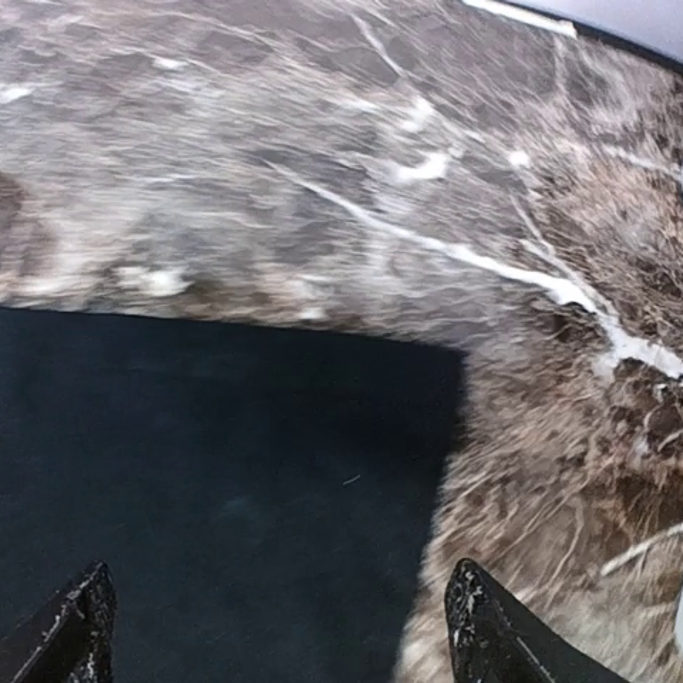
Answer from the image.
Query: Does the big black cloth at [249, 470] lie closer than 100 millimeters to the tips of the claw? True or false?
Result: true
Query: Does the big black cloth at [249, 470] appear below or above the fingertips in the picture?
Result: above
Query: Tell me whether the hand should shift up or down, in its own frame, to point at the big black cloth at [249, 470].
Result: down
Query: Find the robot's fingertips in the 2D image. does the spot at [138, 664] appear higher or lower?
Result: lower
